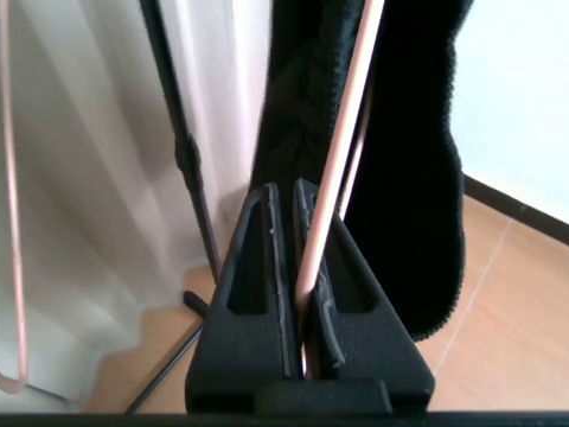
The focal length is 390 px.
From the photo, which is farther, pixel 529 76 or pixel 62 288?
pixel 529 76

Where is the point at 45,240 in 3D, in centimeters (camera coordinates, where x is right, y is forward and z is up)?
(-45.5, 70.1, -5.1)

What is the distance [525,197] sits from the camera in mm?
1433

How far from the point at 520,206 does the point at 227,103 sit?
1.123m

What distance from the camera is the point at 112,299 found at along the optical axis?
3.252 ft

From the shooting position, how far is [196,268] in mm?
1334

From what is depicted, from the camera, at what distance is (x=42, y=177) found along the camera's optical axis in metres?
0.664

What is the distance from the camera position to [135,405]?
1065 millimetres

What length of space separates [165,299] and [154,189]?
0.420 meters

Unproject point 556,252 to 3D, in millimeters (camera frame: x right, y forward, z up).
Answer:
(939, 1401, -134)

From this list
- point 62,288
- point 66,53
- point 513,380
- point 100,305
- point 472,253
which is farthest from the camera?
point 472,253

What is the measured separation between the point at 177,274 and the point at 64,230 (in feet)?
1.597

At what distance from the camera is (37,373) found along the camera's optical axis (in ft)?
2.743

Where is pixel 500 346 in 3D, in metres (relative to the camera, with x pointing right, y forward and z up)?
(0.650, 1.208, -0.403)

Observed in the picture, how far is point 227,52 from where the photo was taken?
33.84 inches

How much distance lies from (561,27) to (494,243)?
0.702 metres

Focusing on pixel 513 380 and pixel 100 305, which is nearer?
pixel 100 305

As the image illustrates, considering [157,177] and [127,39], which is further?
[157,177]

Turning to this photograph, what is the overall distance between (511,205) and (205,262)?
3.678 feet

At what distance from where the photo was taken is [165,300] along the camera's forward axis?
4.035 ft

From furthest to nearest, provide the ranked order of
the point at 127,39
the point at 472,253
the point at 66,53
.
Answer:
the point at 472,253 > the point at 127,39 > the point at 66,53

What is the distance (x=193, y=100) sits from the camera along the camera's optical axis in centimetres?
86.3

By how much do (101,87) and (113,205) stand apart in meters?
0.256
